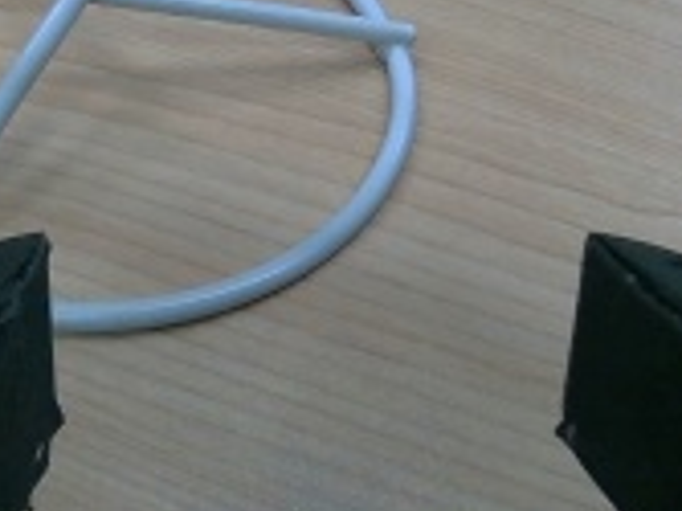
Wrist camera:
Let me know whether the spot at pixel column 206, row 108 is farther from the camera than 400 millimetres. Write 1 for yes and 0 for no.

0

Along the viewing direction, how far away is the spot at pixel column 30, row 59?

Along the camera's viewing axis, the spot at pixel column 30, row 59 is 163 millimetres out.

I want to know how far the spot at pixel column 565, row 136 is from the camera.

The distance from the camera to the spot at pixel column 565, row 136 is 196 millimetres.

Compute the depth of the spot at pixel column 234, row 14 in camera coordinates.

The distance between the camera and the spot at pixel column 234, row 14 comes out to 192 millimetres.

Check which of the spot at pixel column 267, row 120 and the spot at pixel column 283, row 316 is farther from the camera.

Of the spot at pixel column 267, row 120 and the spot at pixel column 283, row 316, the one farther from the camera is the spot at pixel column 267, row 120.

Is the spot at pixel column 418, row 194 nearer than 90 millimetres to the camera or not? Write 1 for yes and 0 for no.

0

